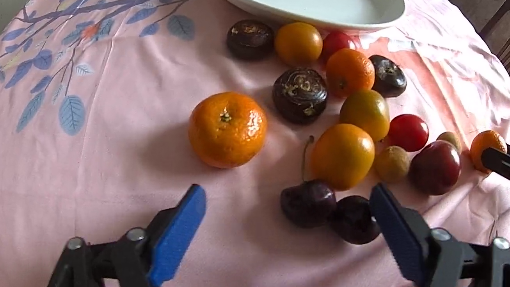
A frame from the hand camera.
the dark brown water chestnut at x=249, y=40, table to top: 0.019 m
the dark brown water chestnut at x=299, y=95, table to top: 0.020 m
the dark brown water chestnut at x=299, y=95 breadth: 0.037 m
